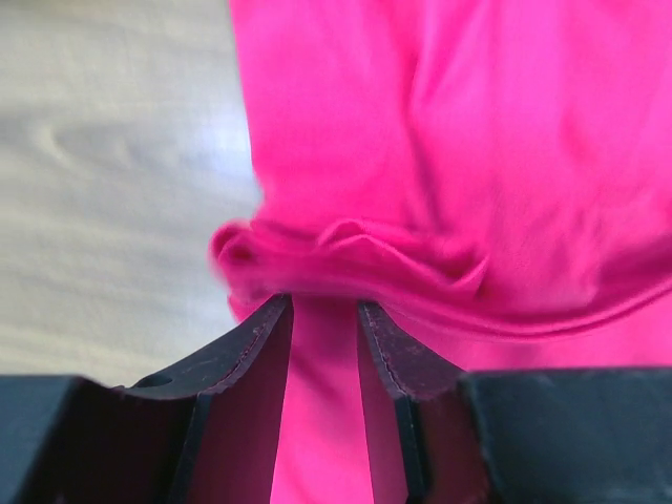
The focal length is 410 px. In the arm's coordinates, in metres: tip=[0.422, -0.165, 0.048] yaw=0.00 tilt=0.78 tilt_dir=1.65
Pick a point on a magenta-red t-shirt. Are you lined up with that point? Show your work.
Magenta-red t-shirt: pixel (441, 138)
Going straight down, the gripper lands at: (327, 295)
Offset right in the picture ≈ 0.044 m
Offset up in the picture ≈ 0.059 m
Picture right, in the arm's axes = (cos(yaw), sin(yaw)) = (cos(0.00), sin(0.00)) = (1.000, 0.000)
Picture up, in the arm's axes = (-sin(yaw), cos(yaw)) = (0.000, 1.000)
Move = offset right × picture right + offset up × picture up = 0.044 × (1.000, 0.000) + 0.059 × (0.000, 1.000) = (0.044, 0.059) m
Goal = tip + move = (0.422, -0.165) + (0.044, 0.059) = (0.466, -0.106) m
Length of the move = √(0.044² + 0.059²) = 0.074 m
Lined up (within 0.02 m)? 0.074 ≥ 0.02, so no
